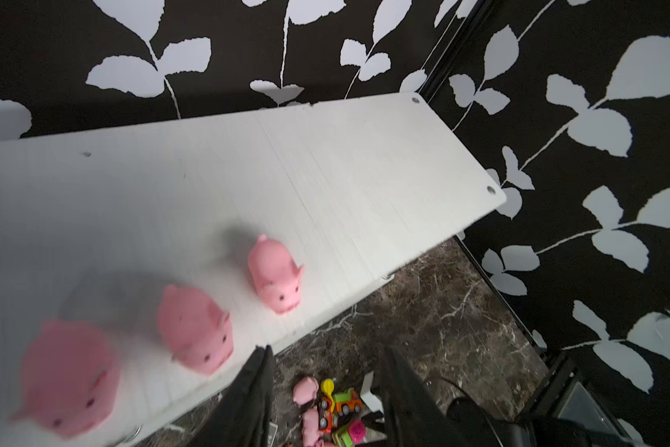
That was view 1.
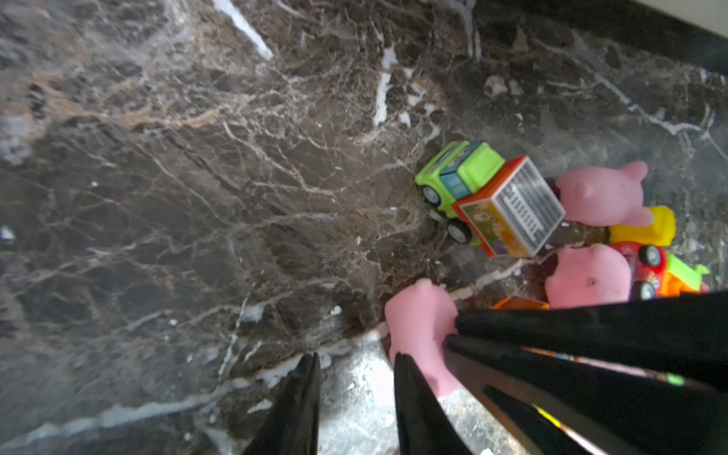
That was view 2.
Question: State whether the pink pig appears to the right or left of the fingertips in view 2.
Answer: right

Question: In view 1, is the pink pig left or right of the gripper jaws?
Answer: left

